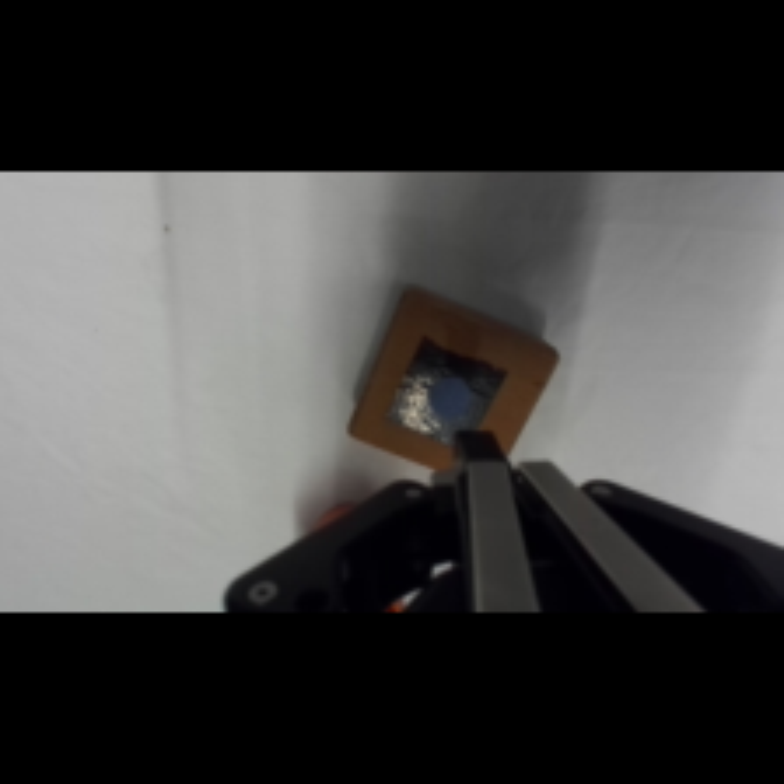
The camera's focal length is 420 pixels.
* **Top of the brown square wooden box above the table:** 3.6 centimetres
